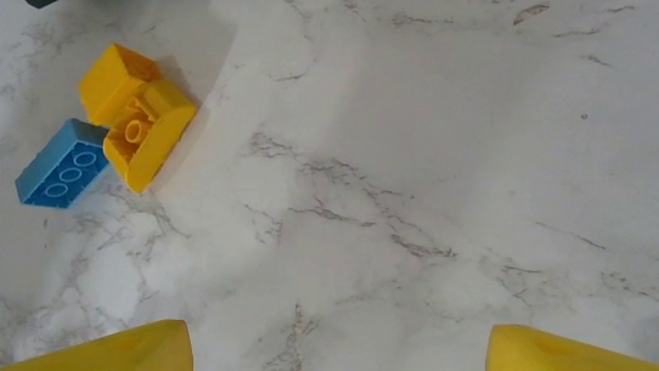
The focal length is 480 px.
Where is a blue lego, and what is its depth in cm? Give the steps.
Location: (71, 162)
Edges: (43, 147), (88, 186)
Size in the image = √((88 − 43)² + (186 − 147)²) = 60 px
Physical size ≈ 3.8 cm
Distance = focal length × physical size / size in the image = 480 × 3.8 / 60 = 30.4 cm
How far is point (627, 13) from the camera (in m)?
0.182
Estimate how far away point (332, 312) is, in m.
0.218
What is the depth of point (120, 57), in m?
0.279
